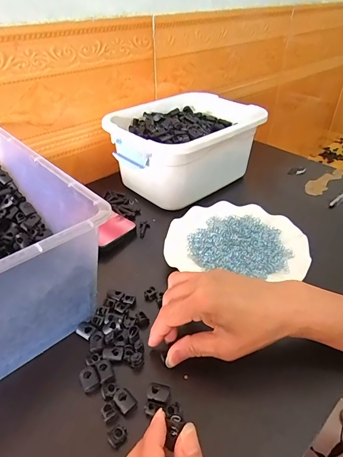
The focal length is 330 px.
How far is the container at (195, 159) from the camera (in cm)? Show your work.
Opposite edges: (101, 120), (266, 119)
Actual span ≈ 29.2 cm
Span in pixels = √((266 − 101)² + (120 − 119)²) = 165 px
Depth = focal length × actual span / span in pixels = 330 × 29.2 / 165 = 58.4 cm
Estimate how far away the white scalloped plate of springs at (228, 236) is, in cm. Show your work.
Opposite edges: (164, 240), (311, 257)
Actual span ≈ 20.9 cm
Span in pixels = √((311 − 164)² + (257 − 240)²) = 148 px
Depth = focal length × actual span / span in pixels = 330 × 20.9 / 148 = 46.6 cm
